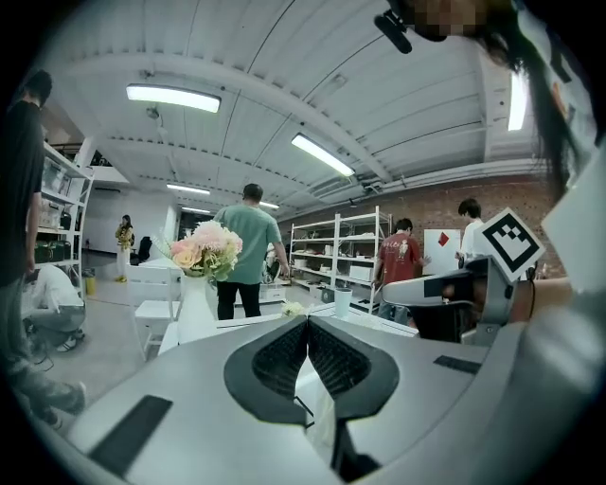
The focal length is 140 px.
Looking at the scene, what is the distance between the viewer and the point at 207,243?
9.45 inches

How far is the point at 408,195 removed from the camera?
97.51 inches

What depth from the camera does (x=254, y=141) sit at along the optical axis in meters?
2.141

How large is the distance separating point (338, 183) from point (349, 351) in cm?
349.7

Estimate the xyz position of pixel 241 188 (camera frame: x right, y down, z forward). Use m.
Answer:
(-2.034, -1.776, 4.197)

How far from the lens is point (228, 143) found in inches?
84.29

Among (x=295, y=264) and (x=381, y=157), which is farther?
(x=295, y=264)

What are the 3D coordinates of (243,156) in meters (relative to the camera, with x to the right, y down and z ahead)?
(-1.294, -1.842, 2.597)

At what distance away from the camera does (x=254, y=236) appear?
3.998 ft

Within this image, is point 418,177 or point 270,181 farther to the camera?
point 270,181

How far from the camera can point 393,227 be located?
266.9 centimetres

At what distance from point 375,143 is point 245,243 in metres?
2.473

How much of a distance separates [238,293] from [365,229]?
296.2cm

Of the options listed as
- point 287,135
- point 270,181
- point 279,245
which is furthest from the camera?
point 270,181

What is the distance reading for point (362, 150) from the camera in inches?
80.91

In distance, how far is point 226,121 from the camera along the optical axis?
1.624m

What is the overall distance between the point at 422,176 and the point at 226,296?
11.197 feet

